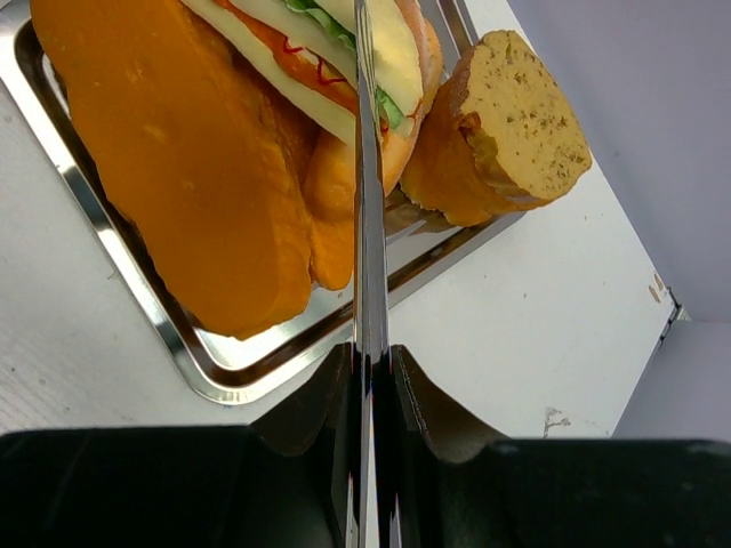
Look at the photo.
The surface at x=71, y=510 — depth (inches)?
Around 1.2 in
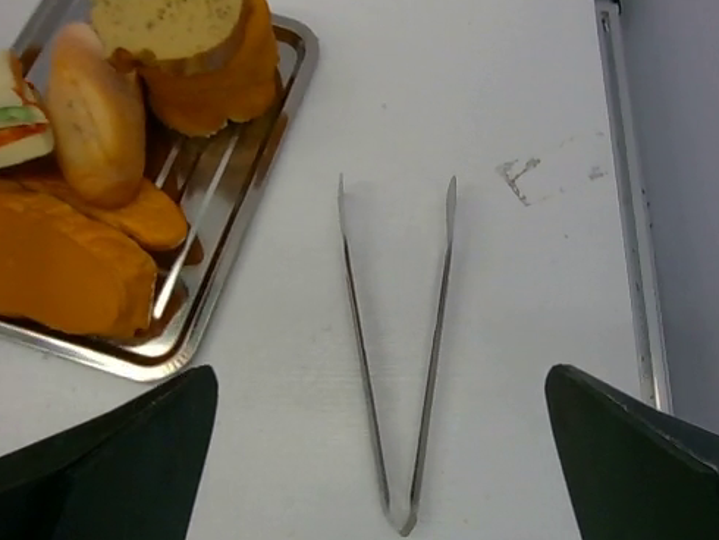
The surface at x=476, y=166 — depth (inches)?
Around 19.8 in
